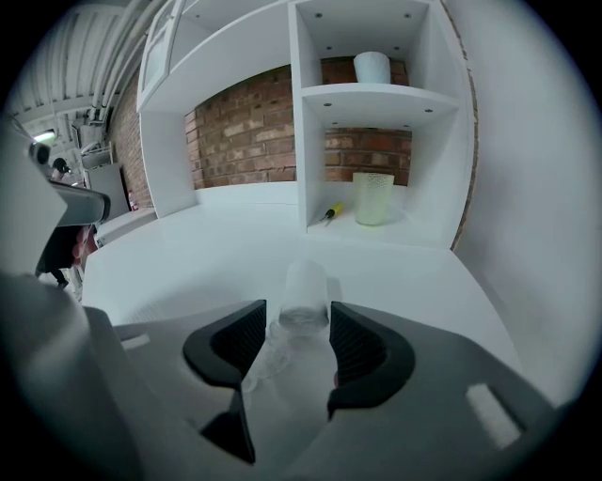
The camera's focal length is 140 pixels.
In camera coordinates, the spot at pixel (x=234, y=110) has a depth of 48.1 cm.
As far as I can tell, the spot at pixel (x=240, y=323) is 6.7 cm from the camera.
Checking the spot at pixel (x=258, y=175) against the spot at pixel (x=277, y=367), the one with less depth is the spot at pixel (x=277, y=367).
